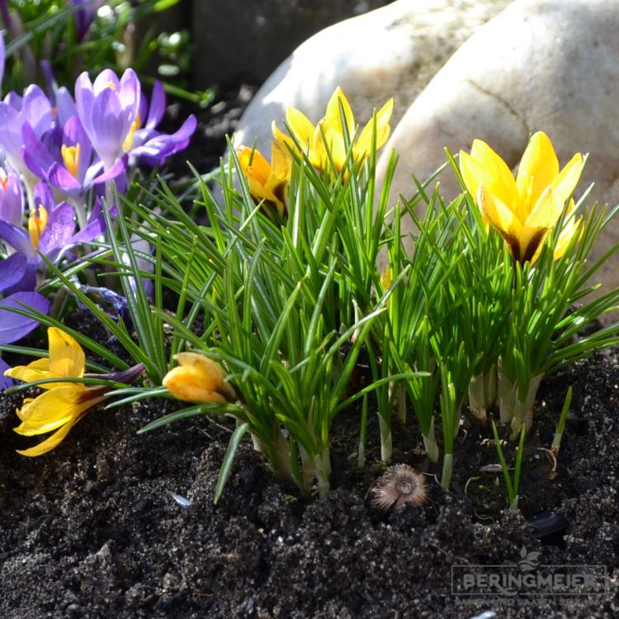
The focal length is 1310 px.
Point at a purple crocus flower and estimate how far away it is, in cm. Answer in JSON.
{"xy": [109, 111], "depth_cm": 50.6}
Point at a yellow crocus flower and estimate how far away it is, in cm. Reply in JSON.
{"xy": [60, 393], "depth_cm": 41.9}
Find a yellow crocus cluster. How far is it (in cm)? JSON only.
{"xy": [524, 194], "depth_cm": 41.6}
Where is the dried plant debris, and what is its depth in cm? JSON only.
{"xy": [399, 489], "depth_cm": 42.2}
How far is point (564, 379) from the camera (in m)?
0.476
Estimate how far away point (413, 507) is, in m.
0.419
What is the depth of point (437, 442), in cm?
45.2
